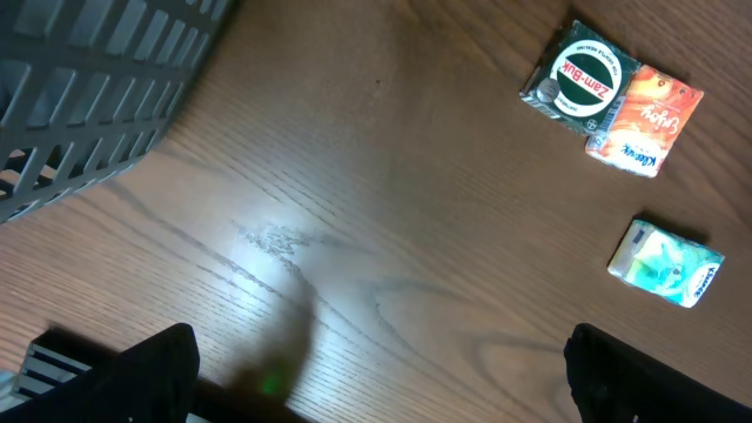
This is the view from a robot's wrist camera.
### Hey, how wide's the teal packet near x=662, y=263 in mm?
51mm

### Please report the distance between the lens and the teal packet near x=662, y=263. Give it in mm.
318mm

